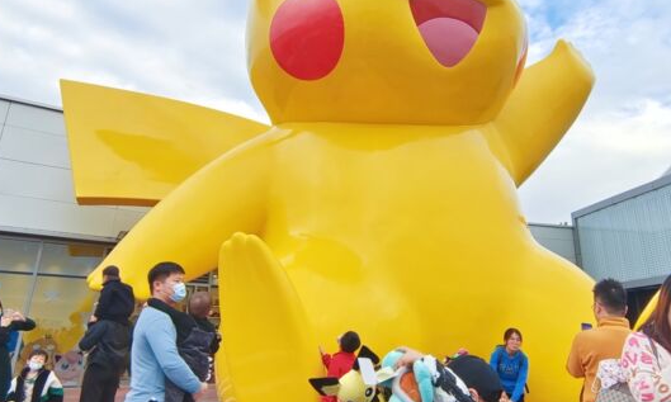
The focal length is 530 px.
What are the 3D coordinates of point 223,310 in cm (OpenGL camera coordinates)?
(-68, -66, -338)

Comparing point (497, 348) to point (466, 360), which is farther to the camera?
point (497, 348)

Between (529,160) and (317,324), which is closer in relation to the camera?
(317,324)

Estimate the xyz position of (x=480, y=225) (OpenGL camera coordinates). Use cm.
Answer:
(115, -19, -417)

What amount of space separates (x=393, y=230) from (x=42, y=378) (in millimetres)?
2953

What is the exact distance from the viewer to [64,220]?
30.7 ft

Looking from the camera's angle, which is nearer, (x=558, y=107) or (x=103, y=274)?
(x=103, y=274)

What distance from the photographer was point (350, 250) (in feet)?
13.0

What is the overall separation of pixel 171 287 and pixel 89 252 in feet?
25.9

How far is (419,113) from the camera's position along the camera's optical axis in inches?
172

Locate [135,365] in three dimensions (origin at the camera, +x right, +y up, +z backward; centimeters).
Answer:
(-89, -73, -250)

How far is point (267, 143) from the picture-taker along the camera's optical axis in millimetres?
4527

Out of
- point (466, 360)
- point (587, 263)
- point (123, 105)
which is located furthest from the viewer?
point (587, 263)

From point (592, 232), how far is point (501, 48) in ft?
42.8

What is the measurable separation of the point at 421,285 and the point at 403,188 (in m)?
0.75

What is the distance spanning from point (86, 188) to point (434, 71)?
3.30 metres

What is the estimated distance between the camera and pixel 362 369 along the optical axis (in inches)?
65.9

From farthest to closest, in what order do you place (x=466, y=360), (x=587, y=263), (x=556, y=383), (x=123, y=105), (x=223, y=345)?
(x=587, y=263) → (x=123, y=105) → (x=556, y=383) → (x=223, y=345) → (x=466, y=360)

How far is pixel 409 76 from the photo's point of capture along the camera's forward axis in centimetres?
414

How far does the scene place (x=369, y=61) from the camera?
161 inches

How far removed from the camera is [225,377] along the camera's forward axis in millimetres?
4111

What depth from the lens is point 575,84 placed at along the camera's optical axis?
548 cm

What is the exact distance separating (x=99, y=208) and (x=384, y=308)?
7.40 meters
